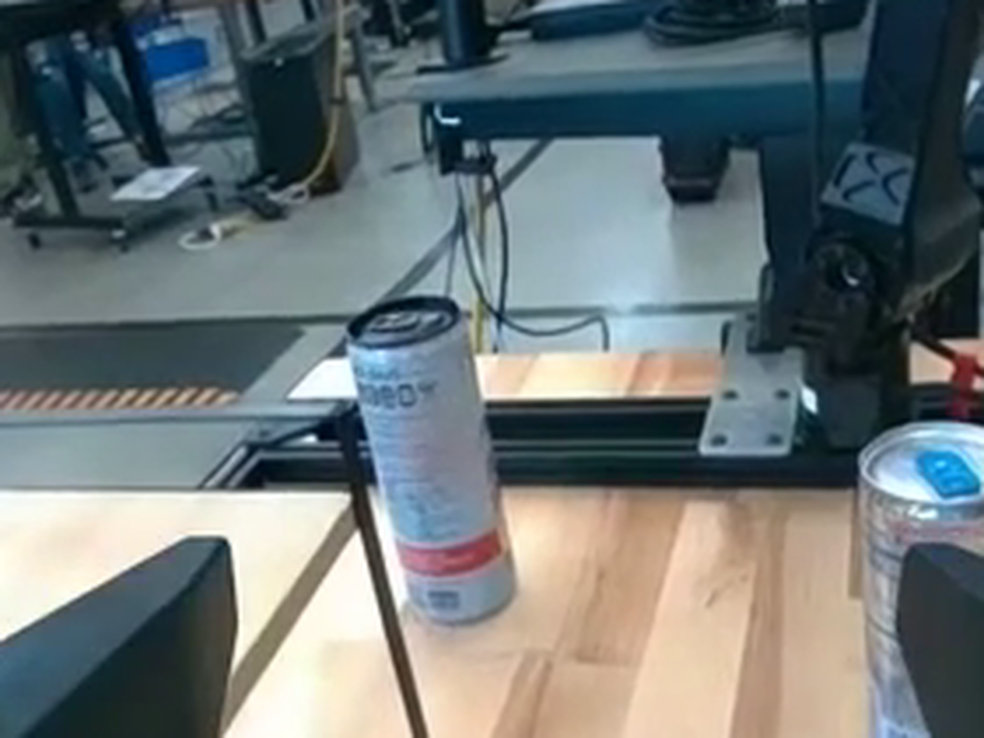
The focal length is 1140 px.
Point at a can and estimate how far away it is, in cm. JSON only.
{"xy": [421, 400], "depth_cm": 50.9}
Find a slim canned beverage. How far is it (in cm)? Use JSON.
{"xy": [940, 466], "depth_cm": 37.3}
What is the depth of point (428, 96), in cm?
108.0
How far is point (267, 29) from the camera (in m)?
4.980
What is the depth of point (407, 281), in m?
3.414
